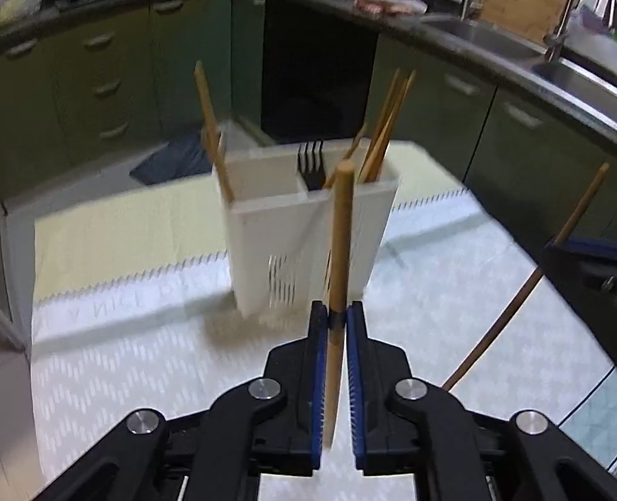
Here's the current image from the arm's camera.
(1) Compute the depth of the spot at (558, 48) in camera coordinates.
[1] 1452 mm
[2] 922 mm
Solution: 2
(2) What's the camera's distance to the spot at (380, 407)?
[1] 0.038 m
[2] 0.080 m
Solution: 2
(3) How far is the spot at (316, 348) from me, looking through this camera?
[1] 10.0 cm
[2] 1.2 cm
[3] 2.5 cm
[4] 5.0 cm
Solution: 1
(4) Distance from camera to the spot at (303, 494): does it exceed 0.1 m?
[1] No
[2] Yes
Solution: 2
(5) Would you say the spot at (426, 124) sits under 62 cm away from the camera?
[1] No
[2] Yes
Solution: 1
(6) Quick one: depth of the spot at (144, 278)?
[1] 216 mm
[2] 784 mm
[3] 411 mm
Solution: 3
